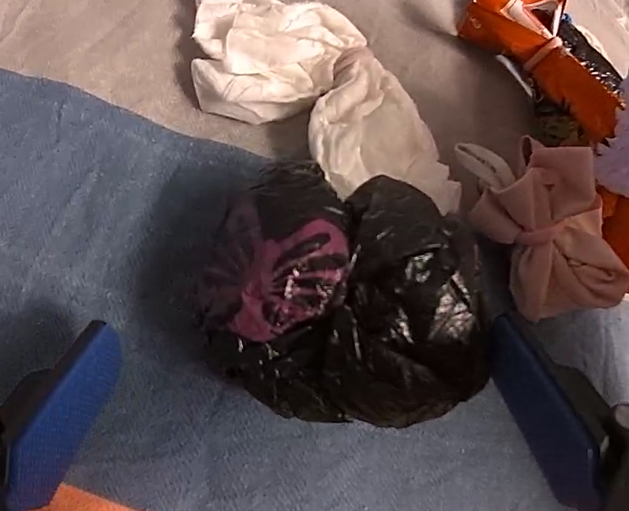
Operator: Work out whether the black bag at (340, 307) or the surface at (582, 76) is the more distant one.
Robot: surface at (582, 76)
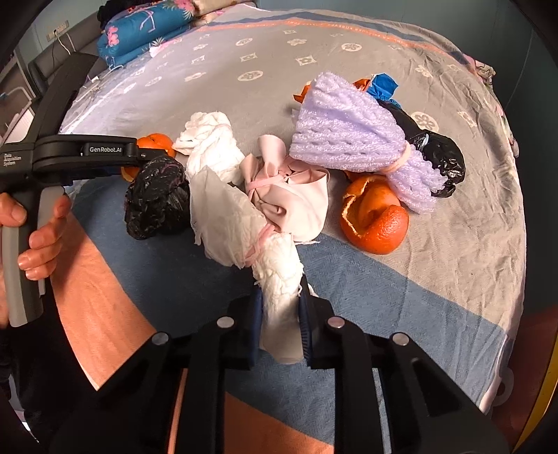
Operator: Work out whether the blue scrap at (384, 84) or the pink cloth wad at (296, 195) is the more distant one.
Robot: blue scrap
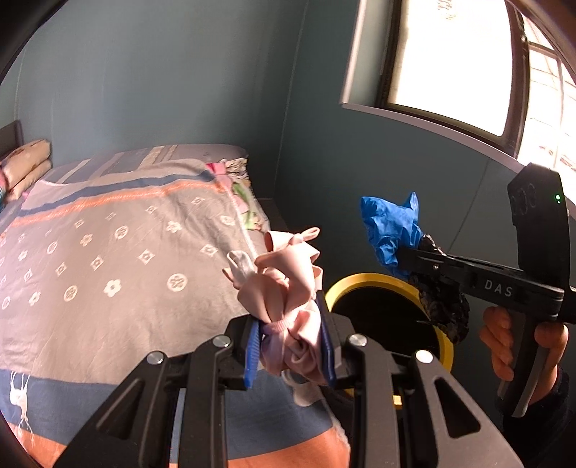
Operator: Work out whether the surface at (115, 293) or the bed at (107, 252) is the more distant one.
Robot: bed at (107, 252)
